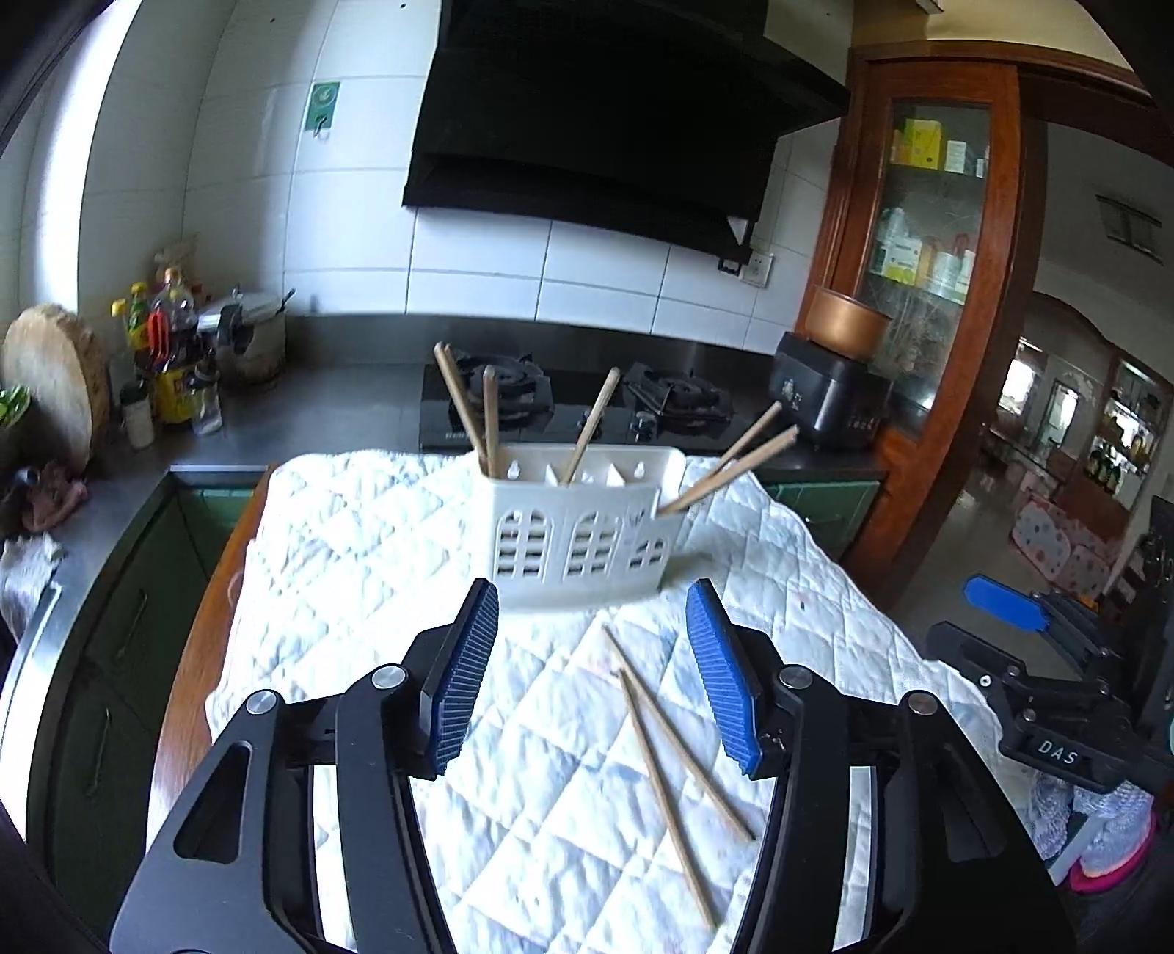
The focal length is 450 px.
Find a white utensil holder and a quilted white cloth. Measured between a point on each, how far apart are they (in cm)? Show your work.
White utensil holder: pixel (593, 541), depth: about 38.3 cm
Quilted white cloth: pixel (548, 842), depth: about 22.1 cm
Difference in the image plane: about 18.4 cm
Depth difference = 38.3 - 22.1 = 16.2 cm
Distance = sqrt(difference in the image plane^2 + depth difference^2) = sqrt(18.4^2 + 16.2^2) = 24.5 cm
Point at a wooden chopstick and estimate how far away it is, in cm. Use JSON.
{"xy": [715, 793], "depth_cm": 26.2}
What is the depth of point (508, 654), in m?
0.358
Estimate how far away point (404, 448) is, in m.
0.666
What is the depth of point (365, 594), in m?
0.380
